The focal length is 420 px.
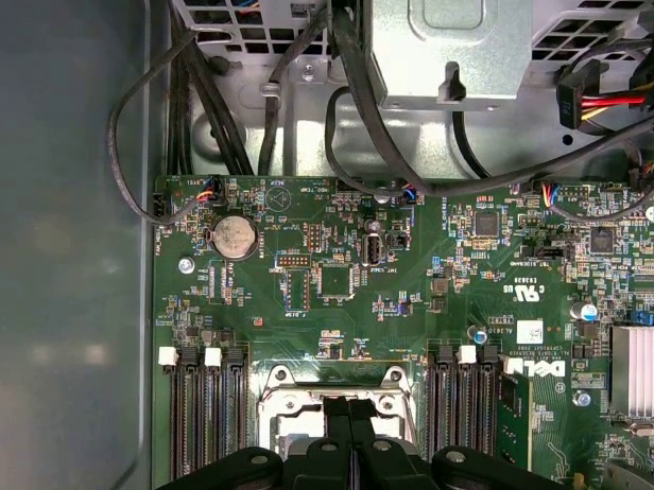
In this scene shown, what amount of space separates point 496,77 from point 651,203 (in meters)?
0.142

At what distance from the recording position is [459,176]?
8.66 inches

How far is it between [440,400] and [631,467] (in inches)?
3.21

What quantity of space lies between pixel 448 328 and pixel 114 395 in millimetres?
153

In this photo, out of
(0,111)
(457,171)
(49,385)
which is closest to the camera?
(0,111)

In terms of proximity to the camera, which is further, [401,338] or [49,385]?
[401,338]

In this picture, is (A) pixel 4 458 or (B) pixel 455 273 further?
(B) pixel 455 273

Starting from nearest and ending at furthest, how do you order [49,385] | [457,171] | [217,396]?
[49,385], [217,396], [457,171]

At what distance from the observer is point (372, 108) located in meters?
0.136

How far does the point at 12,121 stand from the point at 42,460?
10.0 centimetres

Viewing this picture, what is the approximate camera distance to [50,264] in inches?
5.04

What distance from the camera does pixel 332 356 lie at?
7.98 inches

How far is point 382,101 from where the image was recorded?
0.130 m

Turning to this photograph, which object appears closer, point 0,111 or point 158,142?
point 0,111

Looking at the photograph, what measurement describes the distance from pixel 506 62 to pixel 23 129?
5.54 inches

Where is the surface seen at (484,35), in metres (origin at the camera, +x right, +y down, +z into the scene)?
(0.047, -0.062, 0.125)

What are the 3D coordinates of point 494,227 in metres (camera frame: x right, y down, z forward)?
(0.082, -0.009, 0.207)

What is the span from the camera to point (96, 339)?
0.156m

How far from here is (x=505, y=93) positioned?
126 mm

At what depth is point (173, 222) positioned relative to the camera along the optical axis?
18.9 cm

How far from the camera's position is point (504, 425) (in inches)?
7.56

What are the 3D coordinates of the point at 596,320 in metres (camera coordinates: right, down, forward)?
(0.134, 0.038, 0.207)
